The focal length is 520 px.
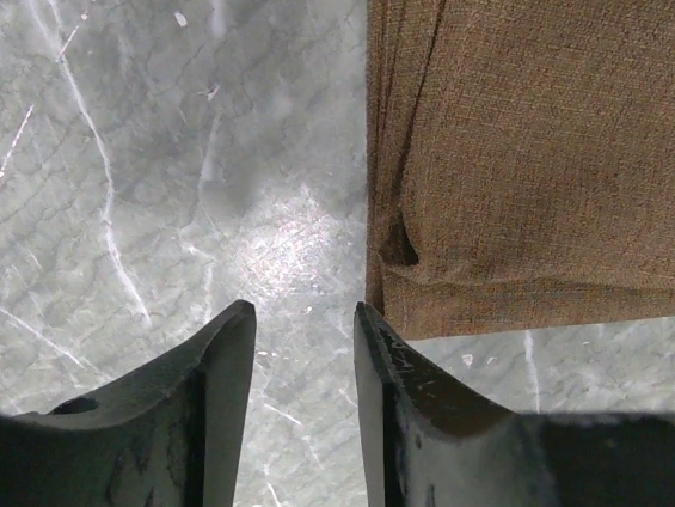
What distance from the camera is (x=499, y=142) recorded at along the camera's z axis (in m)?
0.166

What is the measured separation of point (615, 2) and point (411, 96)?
6.3cm

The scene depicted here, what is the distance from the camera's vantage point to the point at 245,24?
14.1cm

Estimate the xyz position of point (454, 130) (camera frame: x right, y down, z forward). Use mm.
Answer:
(36, -38, 162)

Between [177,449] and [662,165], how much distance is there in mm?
177

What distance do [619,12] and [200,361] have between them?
0.150 meters

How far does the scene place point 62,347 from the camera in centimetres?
18.8

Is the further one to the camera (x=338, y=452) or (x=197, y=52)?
(x=338, y=452)

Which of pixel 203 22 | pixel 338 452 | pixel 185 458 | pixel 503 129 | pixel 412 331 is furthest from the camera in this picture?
pixel 338 452

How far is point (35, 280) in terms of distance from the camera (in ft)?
0.569

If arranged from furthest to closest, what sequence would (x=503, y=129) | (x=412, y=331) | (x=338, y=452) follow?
(x=338, y=452) > (x=412, y=331) > (x=503, y=129)

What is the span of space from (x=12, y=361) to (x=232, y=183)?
112 mm

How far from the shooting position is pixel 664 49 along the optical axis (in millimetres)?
157

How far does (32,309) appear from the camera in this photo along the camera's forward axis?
179mm

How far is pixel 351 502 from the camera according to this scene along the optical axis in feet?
0.838

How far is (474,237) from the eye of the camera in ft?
0.587

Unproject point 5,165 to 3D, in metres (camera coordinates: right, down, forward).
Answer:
(-0.101, -0.027, 0.153)

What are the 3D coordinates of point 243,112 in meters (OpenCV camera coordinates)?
(-0.028, -0.042, 0.153)

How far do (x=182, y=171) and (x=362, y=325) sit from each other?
0.259ft

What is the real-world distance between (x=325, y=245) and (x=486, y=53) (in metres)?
0.079

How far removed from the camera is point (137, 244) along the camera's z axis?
0.561ft

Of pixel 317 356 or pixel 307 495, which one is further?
pixel 307 495

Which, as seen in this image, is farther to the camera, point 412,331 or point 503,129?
point 412,331
